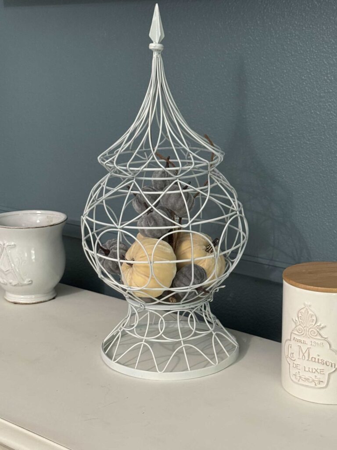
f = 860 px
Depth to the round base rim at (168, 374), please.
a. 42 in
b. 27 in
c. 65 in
a
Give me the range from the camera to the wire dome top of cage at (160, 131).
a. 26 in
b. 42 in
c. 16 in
b
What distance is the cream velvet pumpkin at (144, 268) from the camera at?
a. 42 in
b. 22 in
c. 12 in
a
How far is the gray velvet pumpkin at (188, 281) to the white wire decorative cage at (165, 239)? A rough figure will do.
3 in.
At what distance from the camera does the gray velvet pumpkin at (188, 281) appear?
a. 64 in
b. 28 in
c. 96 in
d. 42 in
d
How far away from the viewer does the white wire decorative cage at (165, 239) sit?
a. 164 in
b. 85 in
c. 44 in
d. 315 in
c
